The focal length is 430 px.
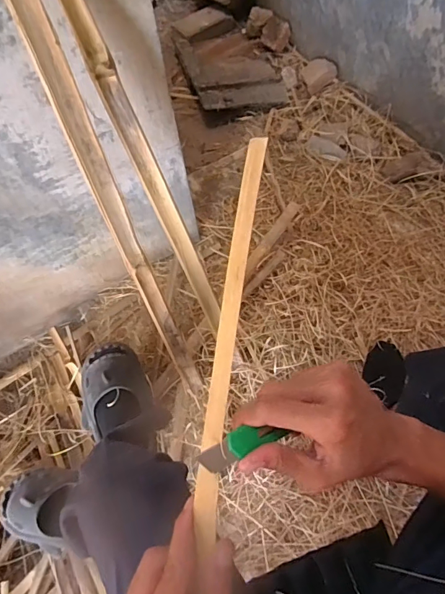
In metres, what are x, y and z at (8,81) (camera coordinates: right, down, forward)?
(-0.295, -0.298, 0.589)

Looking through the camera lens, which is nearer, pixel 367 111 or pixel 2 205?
pixel 2 205

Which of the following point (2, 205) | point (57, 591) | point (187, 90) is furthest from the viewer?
point (187, 90)

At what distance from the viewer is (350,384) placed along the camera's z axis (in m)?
0.32

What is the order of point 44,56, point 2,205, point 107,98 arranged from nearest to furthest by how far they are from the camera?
point 44,56 → point 107,98 → point 2,205

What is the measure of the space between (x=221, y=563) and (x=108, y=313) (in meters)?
0.84

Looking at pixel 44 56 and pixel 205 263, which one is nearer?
pixel 44 56

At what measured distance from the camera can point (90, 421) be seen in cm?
88.5

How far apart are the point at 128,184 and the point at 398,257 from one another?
0.67 meters

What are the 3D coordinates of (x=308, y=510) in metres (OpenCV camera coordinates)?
(0.170, 0.423, 0.843)

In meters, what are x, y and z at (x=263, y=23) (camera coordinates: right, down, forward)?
(0.137, -0.921, 1.436)

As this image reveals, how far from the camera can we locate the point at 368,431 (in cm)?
32.1

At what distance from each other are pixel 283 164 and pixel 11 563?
3.766 ft

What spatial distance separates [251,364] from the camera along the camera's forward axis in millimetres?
922

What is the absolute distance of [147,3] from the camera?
23.78 inches

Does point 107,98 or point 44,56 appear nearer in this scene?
point 44,56

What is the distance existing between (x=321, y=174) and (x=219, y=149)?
1.083 ft

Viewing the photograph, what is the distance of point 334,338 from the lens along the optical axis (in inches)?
38.24

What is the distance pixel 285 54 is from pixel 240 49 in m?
0.15

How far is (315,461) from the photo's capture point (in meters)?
0.32

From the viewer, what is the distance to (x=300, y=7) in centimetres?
134.9

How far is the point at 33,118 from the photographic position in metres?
0.65

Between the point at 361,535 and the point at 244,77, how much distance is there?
1307mm
